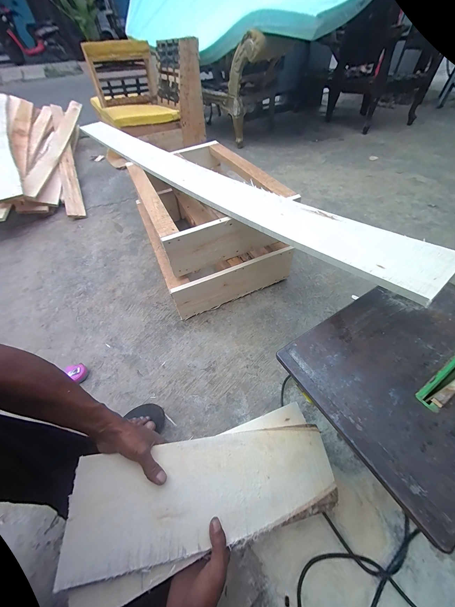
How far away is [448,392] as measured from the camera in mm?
372

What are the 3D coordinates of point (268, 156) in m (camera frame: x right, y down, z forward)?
(0.316, -1.129, 1.668)

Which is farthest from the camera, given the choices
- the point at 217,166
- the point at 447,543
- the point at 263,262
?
the point at 217,166

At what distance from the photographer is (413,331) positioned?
0.467m

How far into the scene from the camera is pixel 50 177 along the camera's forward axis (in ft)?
4.277

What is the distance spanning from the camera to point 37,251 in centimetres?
108.5

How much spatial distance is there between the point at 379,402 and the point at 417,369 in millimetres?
117

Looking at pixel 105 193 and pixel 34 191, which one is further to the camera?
pixel 105 193

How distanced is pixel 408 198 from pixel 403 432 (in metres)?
1.380

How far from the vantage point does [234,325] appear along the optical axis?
30.88 inches

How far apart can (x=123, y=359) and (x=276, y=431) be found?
0.525 metres

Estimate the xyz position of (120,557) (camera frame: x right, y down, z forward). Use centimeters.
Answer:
(-15.7, 37.3, 31.5)

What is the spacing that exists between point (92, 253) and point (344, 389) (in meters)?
1.175

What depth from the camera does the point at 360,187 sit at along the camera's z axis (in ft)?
4.316

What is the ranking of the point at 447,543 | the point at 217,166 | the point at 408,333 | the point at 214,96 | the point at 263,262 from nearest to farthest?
the point at 447,543 < the point at 408,333 < the point at 263,262 < the point at 217,166 < the point at 214,96

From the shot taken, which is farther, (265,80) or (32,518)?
(265,80)

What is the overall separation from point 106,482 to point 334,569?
0.461 meters

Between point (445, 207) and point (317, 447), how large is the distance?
4.646 feet

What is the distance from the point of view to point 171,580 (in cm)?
32.8

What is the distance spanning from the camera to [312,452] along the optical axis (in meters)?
0.444

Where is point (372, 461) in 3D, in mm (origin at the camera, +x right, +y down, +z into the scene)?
(223, 243, 332)

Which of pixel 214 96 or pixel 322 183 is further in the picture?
pixel 214 96

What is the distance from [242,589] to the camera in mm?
406
